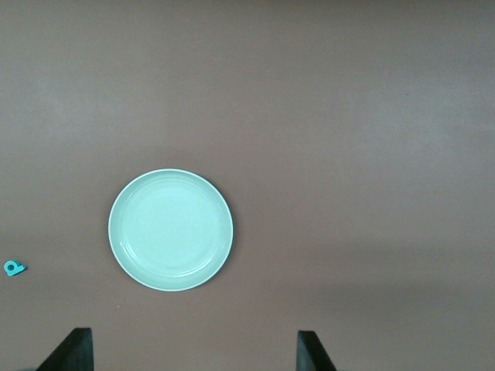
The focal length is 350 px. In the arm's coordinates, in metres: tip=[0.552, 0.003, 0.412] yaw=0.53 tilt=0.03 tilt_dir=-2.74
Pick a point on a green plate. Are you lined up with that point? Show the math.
Green plate: at (169, 219)
Going straight down, the gripper lands at: (218, 220)
Offset right in the image: about -0.081 m
Offset up in the image: about 0.001 m
Image right, in the arm's axes = (cos(yaw), sin(yaw)) = (cos(0.53), sin(0.53)) = (0.863, 0.506)
Image up, in the arm's axes = (-sin(yaw), cos(yaw)) = (-0.506, 0.863)
Move = offset right * image right + offset up * image up = -0.081 * (0.863, 0.506) + 0.001 * (-0.506, 0.863) = (-0.070, -0.040) m
Goal = tip + move = (0.552, 0.003) + (-0.070, -0.040) = (0.482, -0.037) m
Length of the move = sqrt((-0.070)^2 + (-0.040)^2) = 0.081 m
Lined up (within 0.02 m)? 0.081 >= 0.02, so no
